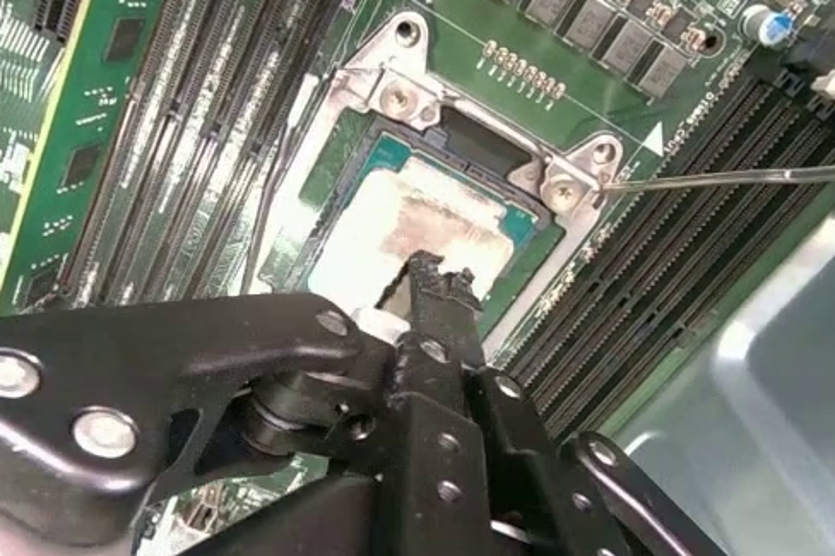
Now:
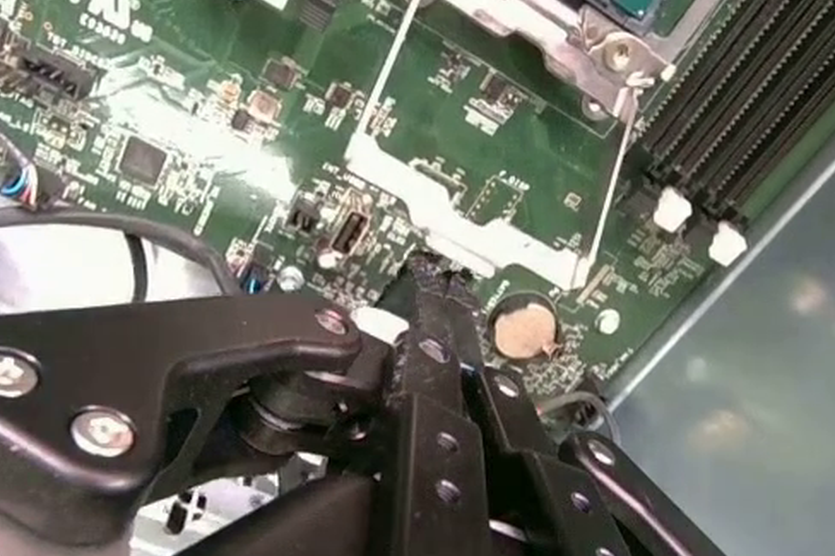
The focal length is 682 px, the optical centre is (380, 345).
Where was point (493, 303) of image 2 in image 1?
hidden
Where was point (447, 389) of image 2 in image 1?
on the gripper
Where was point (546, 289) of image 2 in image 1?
hidden
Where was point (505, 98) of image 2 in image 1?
hidden
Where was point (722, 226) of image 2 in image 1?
hidden
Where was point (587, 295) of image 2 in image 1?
hidden
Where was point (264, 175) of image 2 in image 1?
hidden
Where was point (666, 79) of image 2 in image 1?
hidden
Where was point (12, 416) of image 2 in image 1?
on the gripper
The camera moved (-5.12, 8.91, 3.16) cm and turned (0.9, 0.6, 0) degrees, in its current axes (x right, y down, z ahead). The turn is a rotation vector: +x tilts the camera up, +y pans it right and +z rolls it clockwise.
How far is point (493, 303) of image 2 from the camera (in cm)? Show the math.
In image 1: hidden, so can't triangulate
Depth ≈ 21.3 cm
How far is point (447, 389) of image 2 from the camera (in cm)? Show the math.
In image 1: it moves with the camera, so can't triangulate
Depth ≈ 11.3 cm
